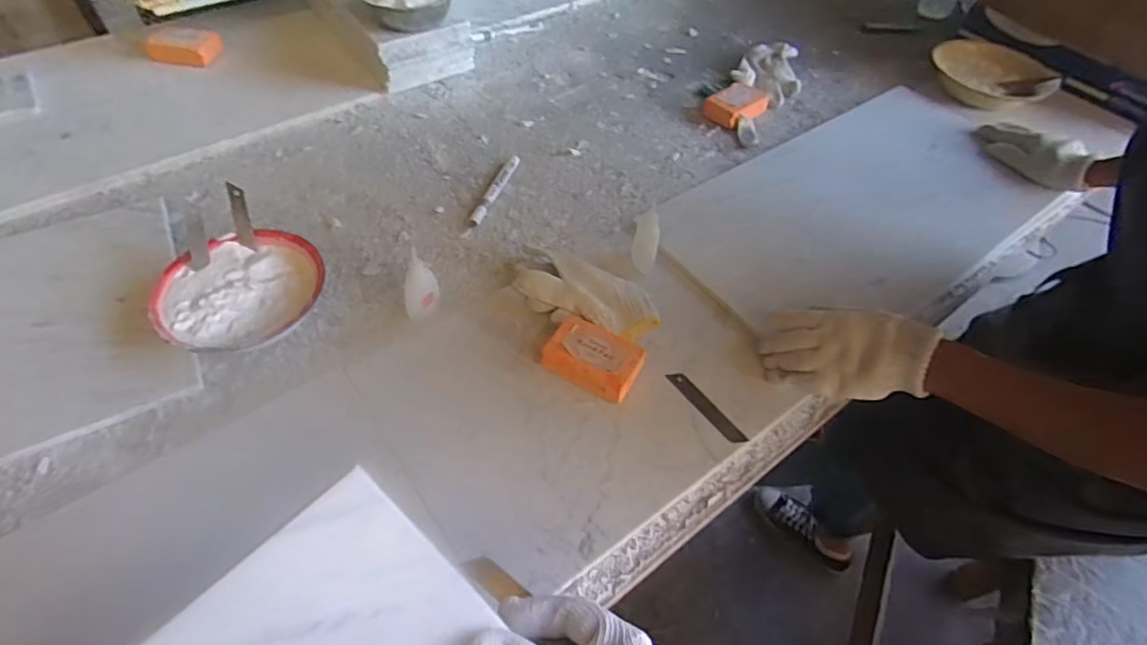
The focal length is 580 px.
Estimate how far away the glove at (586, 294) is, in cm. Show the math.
Edges: (514, 264), (655, 328)
Real size parallel to the image plane ≈ 17.5 cm
Size in pixels = √((655 - 514)² + (328 - 264)²) = 155 px
Depth = focal length · real size / size in pixels = 580 · 17.5 / 155 = 65.5 cm
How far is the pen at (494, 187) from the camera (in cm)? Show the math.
Edges: (516, 155), (470, 227)
Real size parallel to the image plane ≈ 11.6 cm
Size in pixels = √((516 - 470)² + (227 - 155)²) = 85 px
Depth = focal length · real size / size in pixels = 580 · 11.6 / 85 = 79.2 cm
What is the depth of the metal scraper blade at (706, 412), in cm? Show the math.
Edges: (672, 373), (742, 443)
Real size parallel to the image plane ≈ 10.2 cm
Size in pixels = √((742 - 672)² + (443 - 373)²) = 99 px
Depth = focal length · real size / size in pixels = 580 · 10.2 / 99 = 59.8 cm
